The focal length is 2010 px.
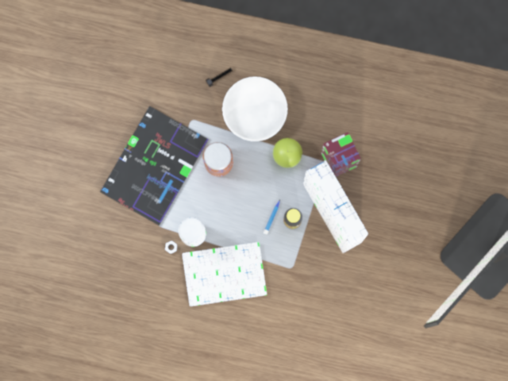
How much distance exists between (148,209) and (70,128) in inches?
10.85

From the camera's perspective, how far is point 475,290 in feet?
15.79

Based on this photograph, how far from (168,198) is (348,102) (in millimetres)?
493

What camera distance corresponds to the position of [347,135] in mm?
4668

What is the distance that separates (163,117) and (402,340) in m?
0.79

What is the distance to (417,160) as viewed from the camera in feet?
15.92

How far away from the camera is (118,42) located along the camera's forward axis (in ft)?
16.01

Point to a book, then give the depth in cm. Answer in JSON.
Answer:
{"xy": [224, 274], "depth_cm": 481.4}

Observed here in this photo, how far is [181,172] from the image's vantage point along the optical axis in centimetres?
483.9

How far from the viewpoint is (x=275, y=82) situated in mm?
4870

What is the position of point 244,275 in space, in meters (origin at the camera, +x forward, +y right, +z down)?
(4.813, -0.024, 0.203)

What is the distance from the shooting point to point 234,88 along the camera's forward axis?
4.83m

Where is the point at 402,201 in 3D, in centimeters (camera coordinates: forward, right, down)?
(484.3, 35.7, 2.6)

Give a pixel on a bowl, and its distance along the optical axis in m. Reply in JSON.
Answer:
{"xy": [255, 109], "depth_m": 4.860}

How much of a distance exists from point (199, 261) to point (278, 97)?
43.9 cm

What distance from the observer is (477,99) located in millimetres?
4865
